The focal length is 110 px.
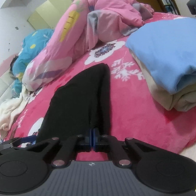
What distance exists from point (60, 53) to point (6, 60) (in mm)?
1336

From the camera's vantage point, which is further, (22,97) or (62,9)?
(62,9)

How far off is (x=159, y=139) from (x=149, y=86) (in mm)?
78

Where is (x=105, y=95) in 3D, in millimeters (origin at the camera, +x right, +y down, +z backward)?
(17, -6, -250)

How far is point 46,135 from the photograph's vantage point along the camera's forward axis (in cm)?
25.4

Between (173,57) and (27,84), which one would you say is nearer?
(173,57)

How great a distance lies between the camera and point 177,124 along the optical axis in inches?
5.03

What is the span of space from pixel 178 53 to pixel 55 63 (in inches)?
24.82

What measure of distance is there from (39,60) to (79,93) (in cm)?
50.4

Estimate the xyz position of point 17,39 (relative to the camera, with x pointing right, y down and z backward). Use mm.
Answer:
(-1455, -1116, -1483)

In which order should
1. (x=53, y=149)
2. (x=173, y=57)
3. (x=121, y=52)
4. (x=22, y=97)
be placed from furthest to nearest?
(x=22, y=97)
(x=121, y=52)
(x=173, y=57)
(x=53, y=149)

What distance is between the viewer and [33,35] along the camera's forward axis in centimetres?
92.8

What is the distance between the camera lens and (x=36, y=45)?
2.753 feet

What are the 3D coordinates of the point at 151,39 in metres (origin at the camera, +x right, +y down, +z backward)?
(0.098, -0.107, -0.168)

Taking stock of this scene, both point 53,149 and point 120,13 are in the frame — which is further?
point 120,13

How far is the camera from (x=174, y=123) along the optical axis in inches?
5.15

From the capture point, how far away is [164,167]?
0.156 ft

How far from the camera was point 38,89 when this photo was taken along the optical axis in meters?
0.808

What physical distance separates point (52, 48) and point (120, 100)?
53.3 centimetres

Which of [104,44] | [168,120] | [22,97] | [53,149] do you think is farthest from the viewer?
[22,97]

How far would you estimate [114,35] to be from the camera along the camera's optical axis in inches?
22.50

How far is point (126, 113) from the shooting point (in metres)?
0.196

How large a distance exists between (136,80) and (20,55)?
107.4 centimetres
